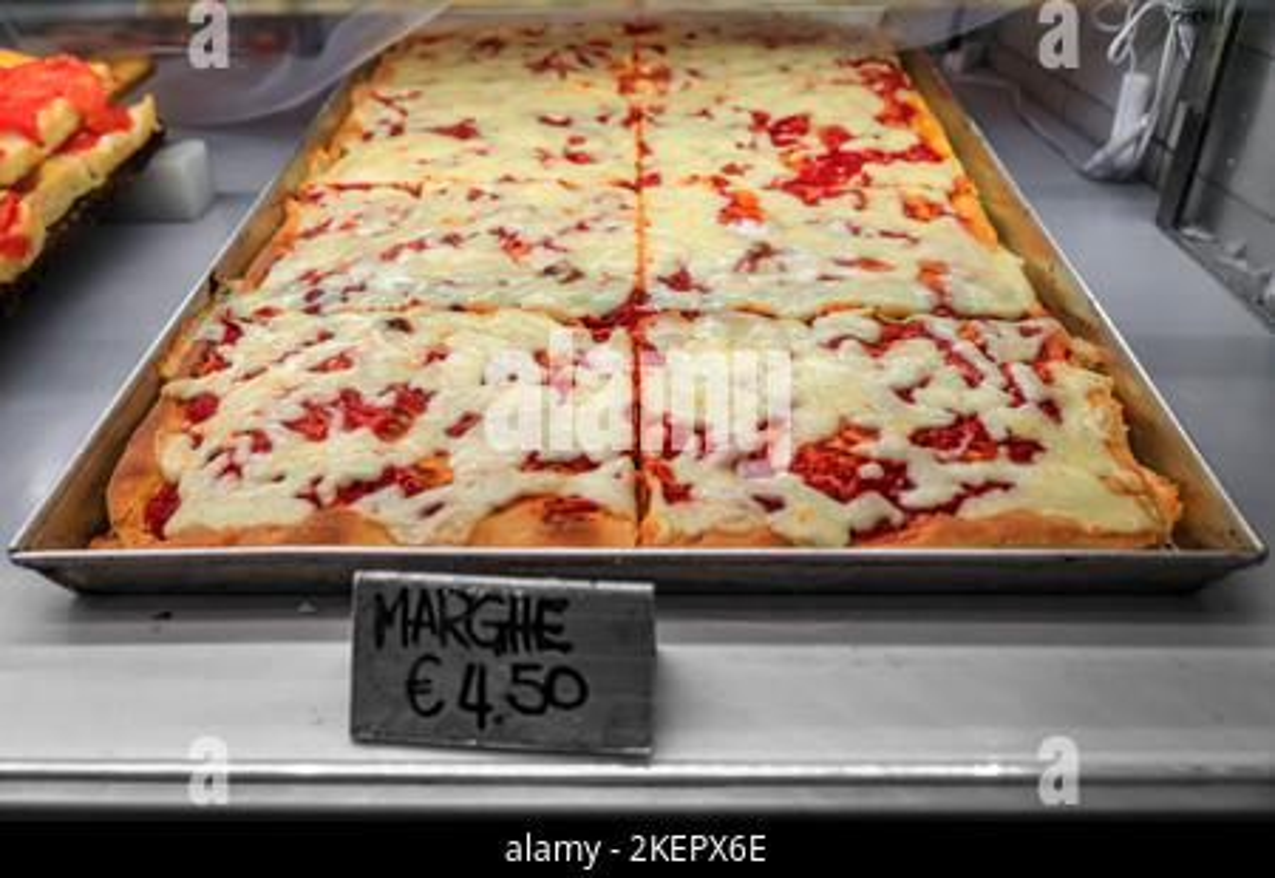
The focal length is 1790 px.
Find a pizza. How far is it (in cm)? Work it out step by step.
Pixel: (633, 318)
Endpoints: (182, 327), (1100, 352)
Apparent size = √((1100 - 182)² + (352 - 327)²) = 918 px
True size ≈ 37.1 cm
Depth = focal length × true size / apparent size = 1790 × 37.1 / 918 = 72.3 cm
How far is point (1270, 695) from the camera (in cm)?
55.9
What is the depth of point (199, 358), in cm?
71.0
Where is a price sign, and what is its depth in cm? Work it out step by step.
Pixel: (502, 664)
Endpoints: (355, 652), (653, 672)
Apparent size = √((653 - 355)² + (672 - 652)²) = 299 px
True size ≈ 8.8 cm
Depth = focal length × true size / apparent size = 1790 × 8.8 / 299 = 52.7 cm
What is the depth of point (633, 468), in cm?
64.1
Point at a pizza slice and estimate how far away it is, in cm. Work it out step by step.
Pixel: (888, 437)
Endpoints: (644, 414), (1171, 488)
Apparent size = √((1171 - 644)² + (488 - 414)²) = 532 px
True size ≈ 19.5 cm
Depth = focal length × true size / apparent size = 1790 × 19.5 / 532 = 65.6 cm
